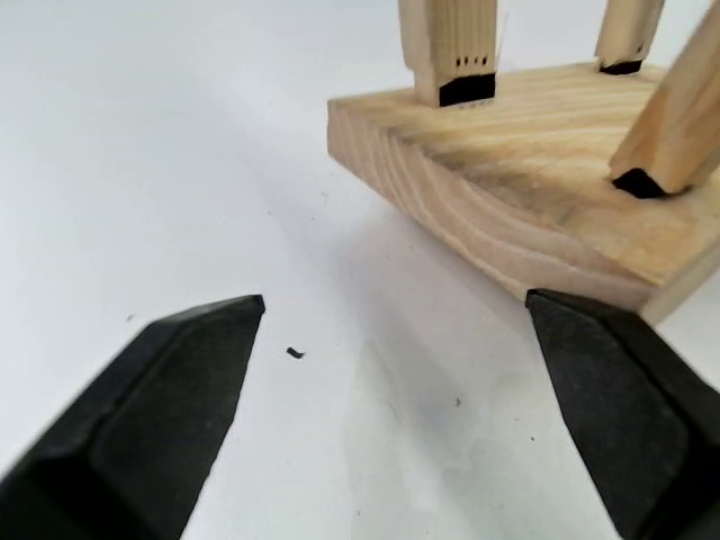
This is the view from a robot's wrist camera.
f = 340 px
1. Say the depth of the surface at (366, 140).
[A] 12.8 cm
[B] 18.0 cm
A
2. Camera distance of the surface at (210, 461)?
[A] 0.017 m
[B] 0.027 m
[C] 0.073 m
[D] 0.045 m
C
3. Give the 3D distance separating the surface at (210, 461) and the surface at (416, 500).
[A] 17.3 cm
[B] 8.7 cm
B
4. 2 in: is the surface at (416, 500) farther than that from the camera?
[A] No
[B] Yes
B
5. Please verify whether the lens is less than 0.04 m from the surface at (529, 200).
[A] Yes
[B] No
B
